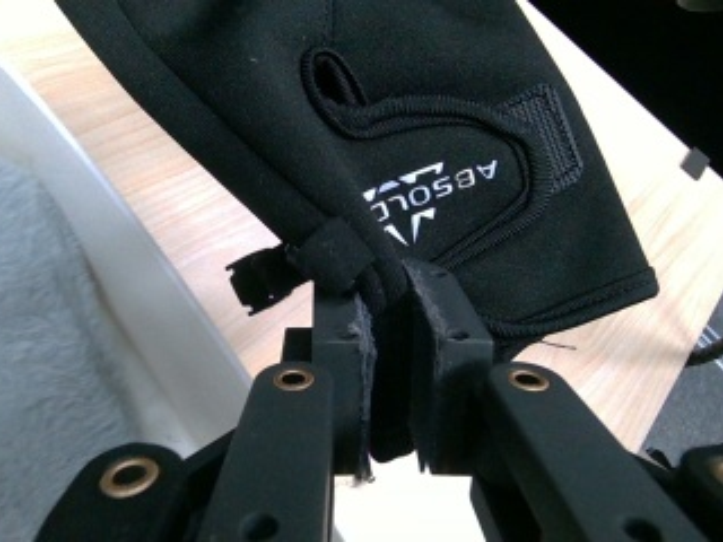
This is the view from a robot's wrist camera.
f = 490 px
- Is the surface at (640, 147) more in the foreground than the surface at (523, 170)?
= No.
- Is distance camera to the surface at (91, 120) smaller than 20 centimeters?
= No.
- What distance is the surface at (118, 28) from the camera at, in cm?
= 8.0
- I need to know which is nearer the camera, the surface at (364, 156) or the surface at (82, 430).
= surface at (364, 156)
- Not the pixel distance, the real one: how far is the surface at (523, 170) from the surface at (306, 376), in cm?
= 6.1
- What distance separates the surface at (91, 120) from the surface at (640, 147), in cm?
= 47.5
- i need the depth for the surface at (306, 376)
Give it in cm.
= 7.0
